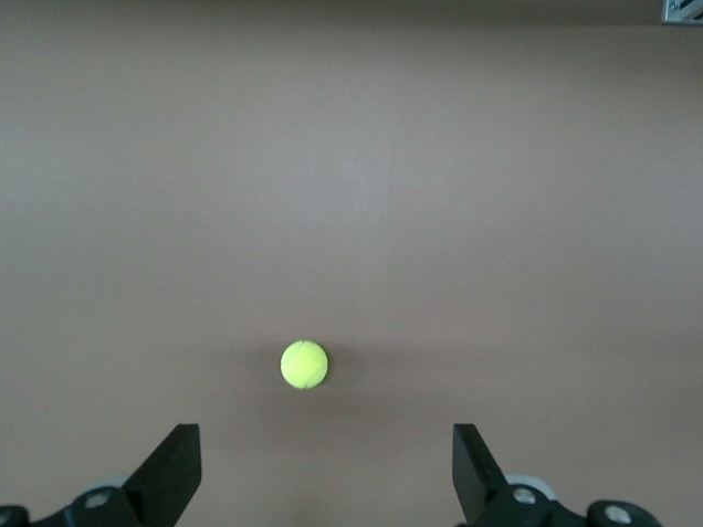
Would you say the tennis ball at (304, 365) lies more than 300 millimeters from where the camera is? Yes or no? yes
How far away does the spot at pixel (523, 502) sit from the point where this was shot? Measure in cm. Approximately 10.1 centimeters.
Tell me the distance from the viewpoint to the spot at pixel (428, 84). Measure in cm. 61.5 centimeters, roughly.
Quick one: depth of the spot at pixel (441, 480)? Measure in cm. The spot at pixel (441, 480) sits about 64.4 centimeters away.
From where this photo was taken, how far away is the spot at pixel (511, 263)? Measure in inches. Estimated at 24.7 inches.
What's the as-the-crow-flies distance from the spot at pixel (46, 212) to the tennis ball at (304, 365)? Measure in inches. About 17.5 inches.
